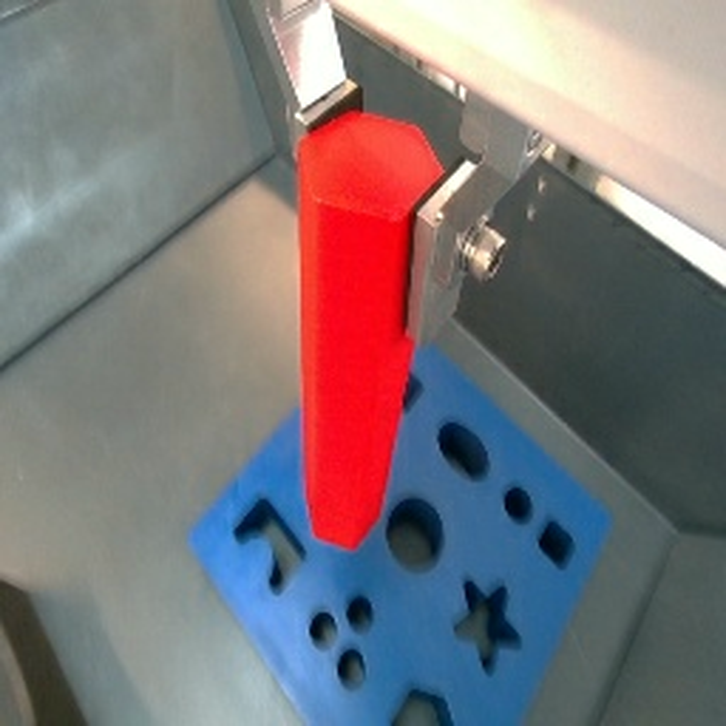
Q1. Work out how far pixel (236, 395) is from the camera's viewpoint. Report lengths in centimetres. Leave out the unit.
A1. 42.2

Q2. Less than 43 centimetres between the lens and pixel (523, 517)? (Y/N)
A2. Y

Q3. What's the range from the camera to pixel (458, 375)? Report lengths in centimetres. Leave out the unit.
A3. 37.7

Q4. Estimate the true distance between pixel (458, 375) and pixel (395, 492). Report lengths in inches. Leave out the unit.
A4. 3.8

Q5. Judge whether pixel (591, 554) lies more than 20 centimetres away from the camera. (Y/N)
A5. Y

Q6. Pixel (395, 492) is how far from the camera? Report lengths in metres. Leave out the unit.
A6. 0.335

